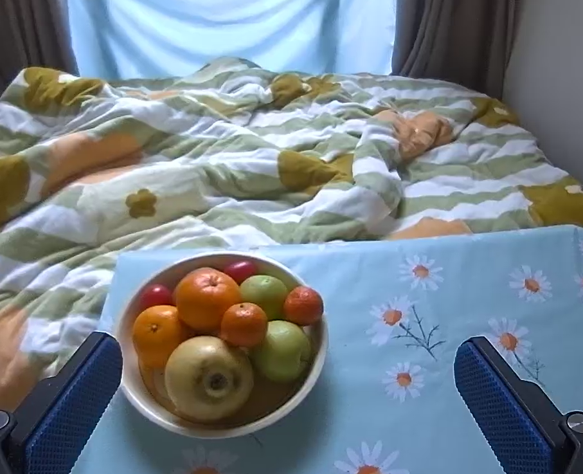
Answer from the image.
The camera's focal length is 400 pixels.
Where in the image do you see a white bowl, and how far from the camera (in m)? (Use not visible if it's out of view.)

(139, 390), 0.314 metres

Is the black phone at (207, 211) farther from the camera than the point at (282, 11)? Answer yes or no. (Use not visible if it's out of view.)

not visible

